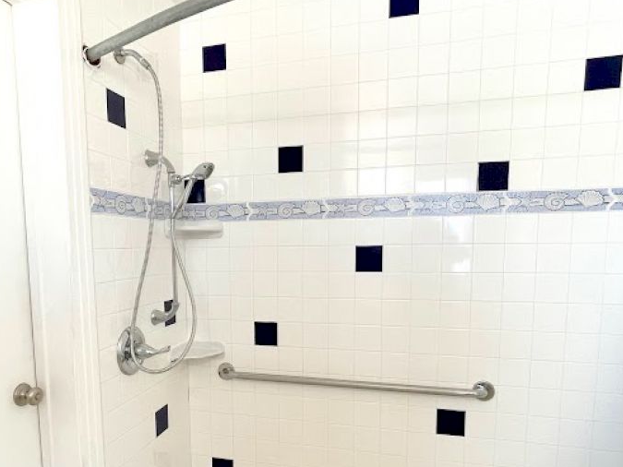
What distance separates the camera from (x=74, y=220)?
111 cm

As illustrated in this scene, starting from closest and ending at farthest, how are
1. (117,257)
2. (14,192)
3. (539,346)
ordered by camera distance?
(14,192) < (117,257) < (539,346)

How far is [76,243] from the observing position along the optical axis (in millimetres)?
1112

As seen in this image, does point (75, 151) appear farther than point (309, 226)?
No

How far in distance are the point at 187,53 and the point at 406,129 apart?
903mm

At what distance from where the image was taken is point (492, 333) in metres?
1.55

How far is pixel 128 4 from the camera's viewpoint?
4.83 ft

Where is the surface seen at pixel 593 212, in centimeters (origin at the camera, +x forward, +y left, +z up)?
(152, -88, 5)

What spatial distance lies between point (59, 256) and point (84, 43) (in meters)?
0.59

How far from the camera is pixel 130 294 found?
1.34 metres

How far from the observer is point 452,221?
1588 millimetres

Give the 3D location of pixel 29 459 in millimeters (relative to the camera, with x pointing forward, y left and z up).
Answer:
(1035, 782, -619)

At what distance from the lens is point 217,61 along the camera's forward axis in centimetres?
178

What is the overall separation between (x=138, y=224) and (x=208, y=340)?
1.90 feet

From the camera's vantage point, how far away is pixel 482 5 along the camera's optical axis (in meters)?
1.62

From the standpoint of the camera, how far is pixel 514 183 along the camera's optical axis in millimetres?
1567

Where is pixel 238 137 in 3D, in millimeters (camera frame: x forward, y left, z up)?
(1738, 298, 357)

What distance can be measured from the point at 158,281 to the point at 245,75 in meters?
0.85

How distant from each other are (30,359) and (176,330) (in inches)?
24.2

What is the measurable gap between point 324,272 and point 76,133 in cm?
94

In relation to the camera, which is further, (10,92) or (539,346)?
(539,346)

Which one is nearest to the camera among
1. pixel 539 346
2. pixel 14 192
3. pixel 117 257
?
pixel 14 192

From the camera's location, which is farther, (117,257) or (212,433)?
(212,433)
